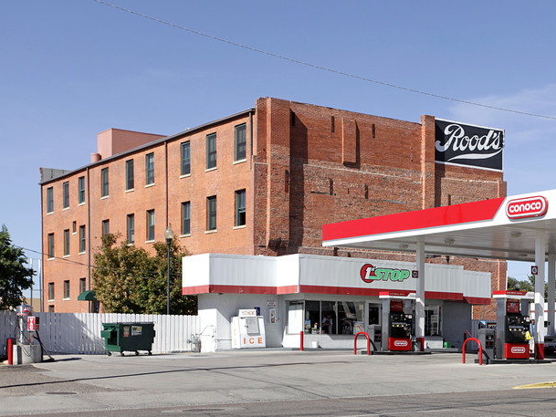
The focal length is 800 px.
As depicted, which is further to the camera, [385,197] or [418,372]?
[385,197]

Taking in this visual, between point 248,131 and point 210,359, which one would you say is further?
point 248,131

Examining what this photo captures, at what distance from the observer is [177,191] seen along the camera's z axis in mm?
46457

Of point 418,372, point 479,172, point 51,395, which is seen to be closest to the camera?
point 51,395

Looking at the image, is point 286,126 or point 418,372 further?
point 286,126

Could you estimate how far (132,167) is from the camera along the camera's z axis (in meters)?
50.9

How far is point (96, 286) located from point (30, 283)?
33.6 ft

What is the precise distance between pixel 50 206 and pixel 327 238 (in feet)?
107

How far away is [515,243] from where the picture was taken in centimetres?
3317

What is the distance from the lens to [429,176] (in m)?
47.1

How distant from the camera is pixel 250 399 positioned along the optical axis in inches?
652

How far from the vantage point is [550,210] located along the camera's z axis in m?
24.3

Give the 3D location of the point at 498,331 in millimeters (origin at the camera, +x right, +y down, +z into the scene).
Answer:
(7202, 4034, 26182)

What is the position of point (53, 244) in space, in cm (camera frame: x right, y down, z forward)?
(-1672, 272, 5982)

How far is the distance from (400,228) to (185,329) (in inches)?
461

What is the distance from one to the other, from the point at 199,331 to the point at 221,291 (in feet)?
7.77

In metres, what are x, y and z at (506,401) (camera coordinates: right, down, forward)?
(4.43, 3.74, 15.53)

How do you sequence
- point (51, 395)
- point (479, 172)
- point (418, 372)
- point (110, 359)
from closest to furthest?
point (51, 395), point (418, 372), point (110, 359), point (479, 172)

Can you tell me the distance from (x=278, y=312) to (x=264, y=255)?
11.1 feet

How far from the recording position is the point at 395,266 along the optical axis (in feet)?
133

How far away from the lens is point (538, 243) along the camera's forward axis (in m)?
27.7

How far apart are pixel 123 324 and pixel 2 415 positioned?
16.4 meters

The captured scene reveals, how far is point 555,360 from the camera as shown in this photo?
2769 cm
